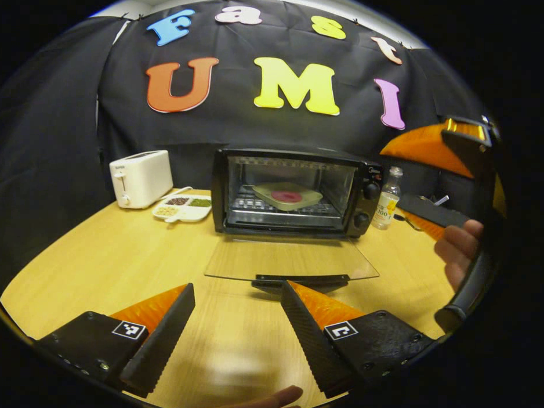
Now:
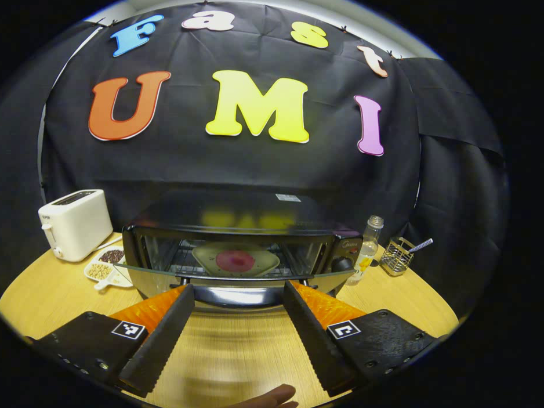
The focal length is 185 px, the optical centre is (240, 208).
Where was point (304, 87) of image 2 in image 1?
[331, 71]
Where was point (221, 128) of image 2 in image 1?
[266, 102]
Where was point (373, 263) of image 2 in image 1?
[399, 217]
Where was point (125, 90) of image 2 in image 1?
[179, 73]
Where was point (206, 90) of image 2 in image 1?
[250, 73]
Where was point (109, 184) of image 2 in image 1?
[170, 148]
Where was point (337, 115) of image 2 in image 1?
[361, 94]
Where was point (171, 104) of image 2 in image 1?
[222, 84]
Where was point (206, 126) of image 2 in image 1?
[254, 100]
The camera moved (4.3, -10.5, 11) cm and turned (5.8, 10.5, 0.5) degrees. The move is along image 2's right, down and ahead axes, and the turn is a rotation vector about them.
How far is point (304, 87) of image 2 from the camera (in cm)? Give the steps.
In image 1: (331, 71)
Lens distortion: too large to triangulate
Estimated depth ~ 49.0 cm
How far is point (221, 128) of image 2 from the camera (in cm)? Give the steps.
In image 1: (266, 102)
Lens distortion: too large to triangulate
Estimated depth ~ 52.0 cm
